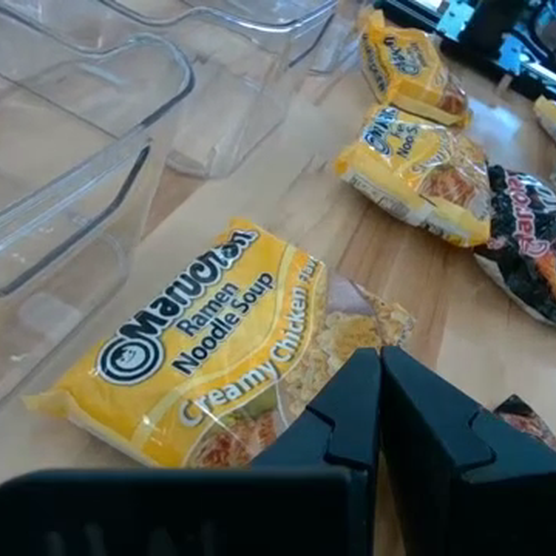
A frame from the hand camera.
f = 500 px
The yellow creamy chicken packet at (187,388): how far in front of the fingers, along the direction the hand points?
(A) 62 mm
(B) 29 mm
(A)
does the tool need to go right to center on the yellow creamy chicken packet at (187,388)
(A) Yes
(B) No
(B)
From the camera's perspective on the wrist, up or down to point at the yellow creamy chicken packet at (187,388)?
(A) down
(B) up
(A)
